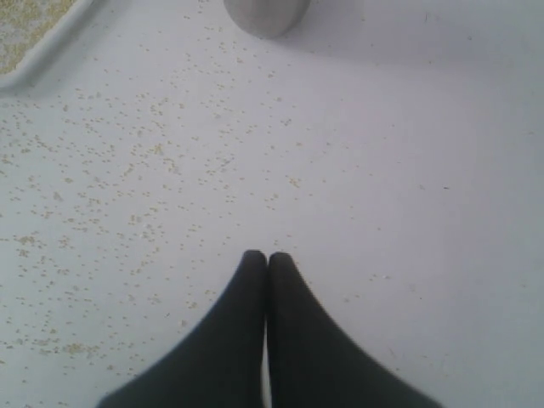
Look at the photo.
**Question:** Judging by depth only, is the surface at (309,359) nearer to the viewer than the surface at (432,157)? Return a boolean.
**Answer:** True

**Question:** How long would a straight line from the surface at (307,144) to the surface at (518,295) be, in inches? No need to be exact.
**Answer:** Roughly 9 inches.

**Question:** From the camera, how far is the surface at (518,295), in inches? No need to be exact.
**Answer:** Roughly 14 inches.

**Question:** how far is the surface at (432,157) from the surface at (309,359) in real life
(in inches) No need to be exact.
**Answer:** Roughly 14 inches.

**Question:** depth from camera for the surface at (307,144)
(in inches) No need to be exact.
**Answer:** Roughly 15 inches.

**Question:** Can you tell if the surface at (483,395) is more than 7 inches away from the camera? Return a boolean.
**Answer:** True

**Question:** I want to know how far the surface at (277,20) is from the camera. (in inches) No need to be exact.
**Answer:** Roughly 15 inches.

